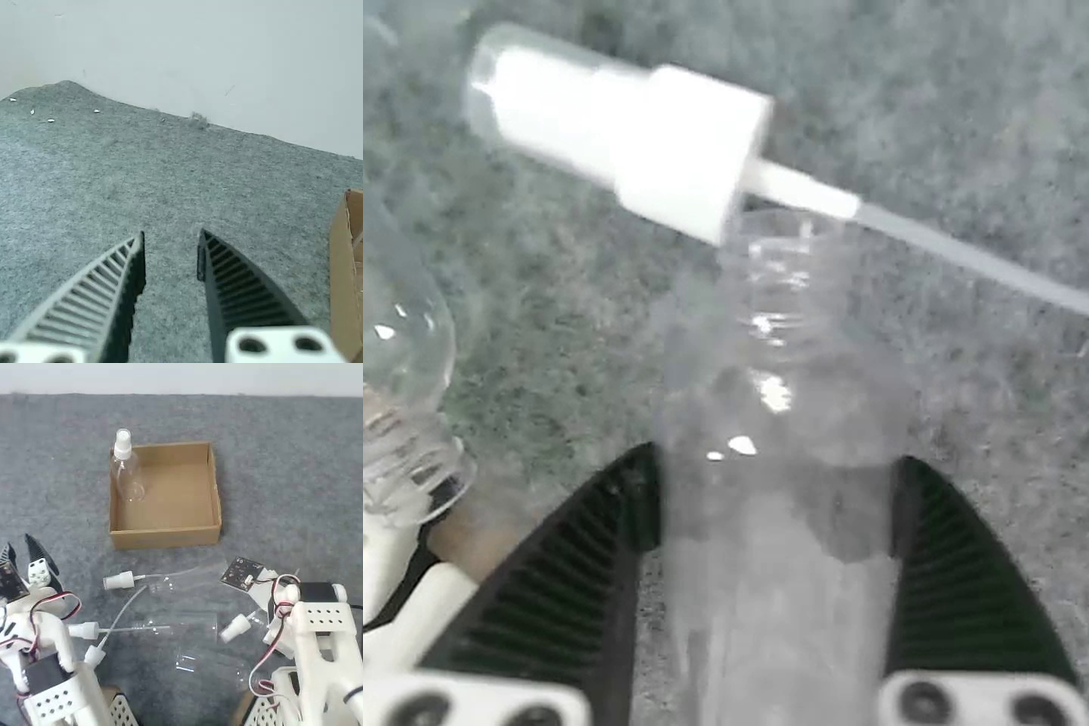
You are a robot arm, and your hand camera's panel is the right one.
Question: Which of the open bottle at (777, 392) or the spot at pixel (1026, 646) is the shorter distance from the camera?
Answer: The spot at pixel (1026, 646)

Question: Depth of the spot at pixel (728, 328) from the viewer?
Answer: 11.9 cm

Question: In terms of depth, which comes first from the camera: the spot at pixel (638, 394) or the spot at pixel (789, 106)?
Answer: The spot at pixel (789, 106)

